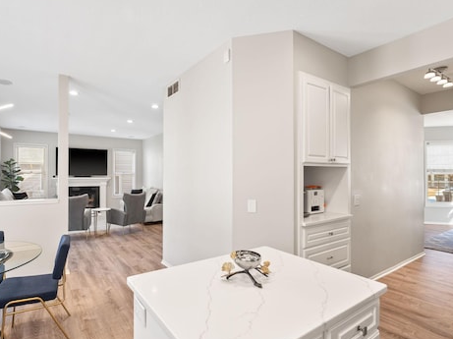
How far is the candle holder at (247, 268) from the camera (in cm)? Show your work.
Edge pixels: (221, 268), (269, 269)
Actual size ≈ 25.0 cm
Apparent size = sqrt((269 - 221)^2 + (269 - 268)^2) = 48 px
Focal length ≈ 260 px
Depth = focal length * actual size / apparent size = 260 * 25.0 / 48 = 135.4 cm
